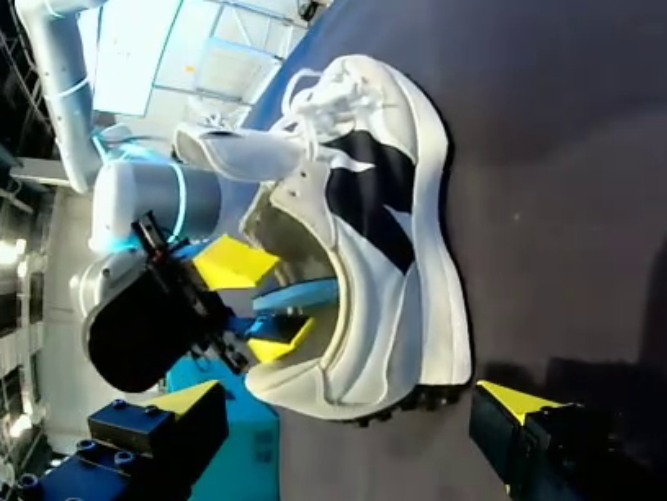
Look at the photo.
What distance separates the point at 208,94 from the camera, in centimeters? Format: JSON
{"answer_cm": 372.5}
Verify: the point at 512,444 has smaller depth from the camera than the point at 599,107. Format: JSON
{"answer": true}
What's the distance from my viewpoint to the point at 288,385, in centimeters? Format: JSON
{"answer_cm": 16.3}
